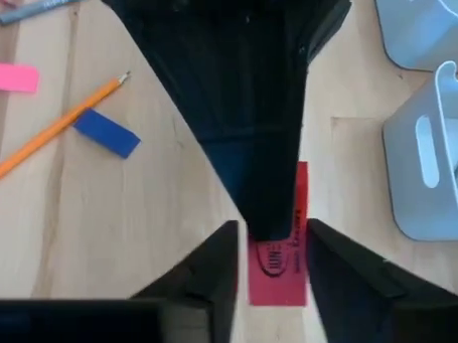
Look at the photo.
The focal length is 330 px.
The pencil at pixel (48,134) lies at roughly 26.0 cm from the camera.
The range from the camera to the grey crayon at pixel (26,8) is 28.8 cm.
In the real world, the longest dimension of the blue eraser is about 5.2 cm.
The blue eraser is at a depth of 26.8 cm.
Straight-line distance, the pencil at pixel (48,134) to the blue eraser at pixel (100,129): 3.9 cm.
